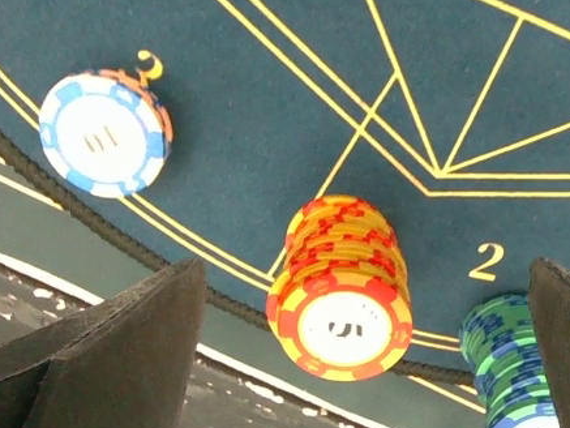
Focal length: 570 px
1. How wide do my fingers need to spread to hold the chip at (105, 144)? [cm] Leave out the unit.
4.0
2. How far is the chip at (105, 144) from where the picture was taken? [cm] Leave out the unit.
18.2
